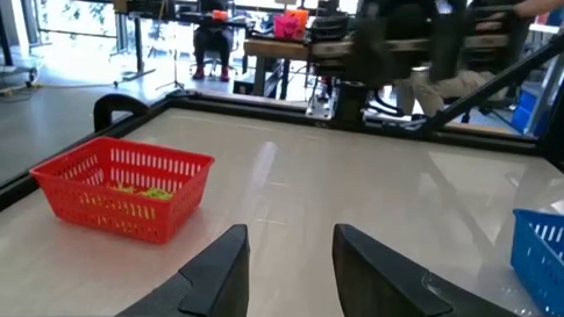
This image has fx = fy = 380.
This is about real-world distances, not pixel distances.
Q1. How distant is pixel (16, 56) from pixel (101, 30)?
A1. It comes to 30.3 inches.

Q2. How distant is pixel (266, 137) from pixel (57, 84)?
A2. It comes to 121.8 inches.

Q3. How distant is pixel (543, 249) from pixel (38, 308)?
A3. It comes to 16.2 inches.

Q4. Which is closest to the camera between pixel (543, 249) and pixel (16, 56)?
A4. Closer: pixel (543, 249)

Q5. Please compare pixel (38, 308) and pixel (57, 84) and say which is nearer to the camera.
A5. Pixel (38, 308) is nearer the lens.

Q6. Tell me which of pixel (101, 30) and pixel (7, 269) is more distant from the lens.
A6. Pixel (101, 30) is further.

